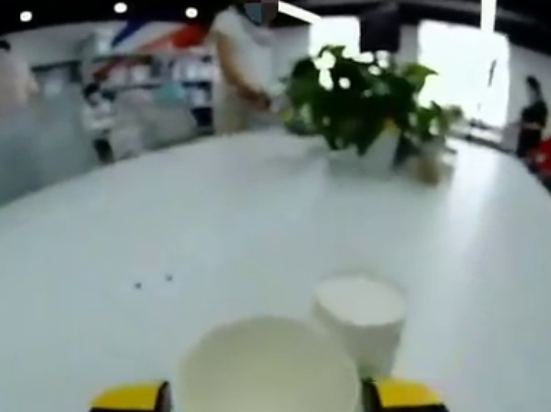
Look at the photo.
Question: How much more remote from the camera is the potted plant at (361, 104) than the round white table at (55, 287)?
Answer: about 31.3 cm

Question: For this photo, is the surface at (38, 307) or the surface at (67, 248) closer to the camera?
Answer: the surface at (38, 307)

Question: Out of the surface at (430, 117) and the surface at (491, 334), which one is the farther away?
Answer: the surface at (430, 117)

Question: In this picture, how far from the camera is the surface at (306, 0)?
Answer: about 428.2 cm

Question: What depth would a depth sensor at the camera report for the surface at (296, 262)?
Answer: about 33.8 cm

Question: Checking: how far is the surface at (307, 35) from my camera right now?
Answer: about 514.3 cm

